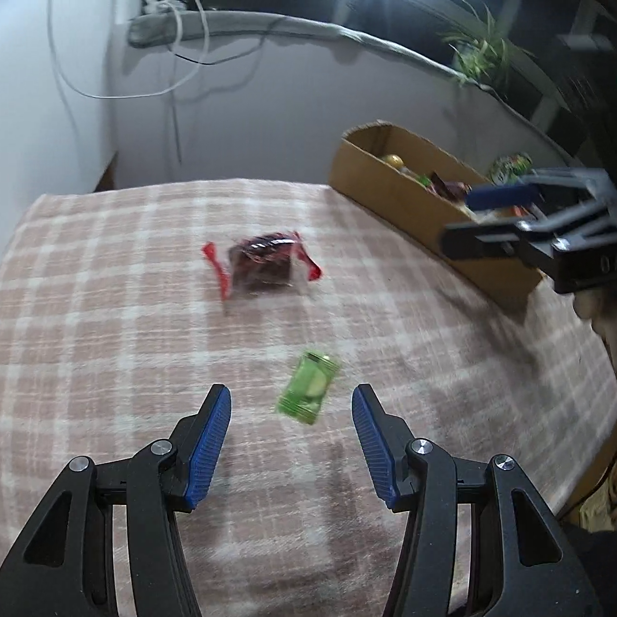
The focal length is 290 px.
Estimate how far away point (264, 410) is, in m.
0.16
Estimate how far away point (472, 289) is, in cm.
26.3
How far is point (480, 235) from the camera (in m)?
0.11
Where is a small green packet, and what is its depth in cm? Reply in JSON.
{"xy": [308, 387], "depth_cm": 17.4}
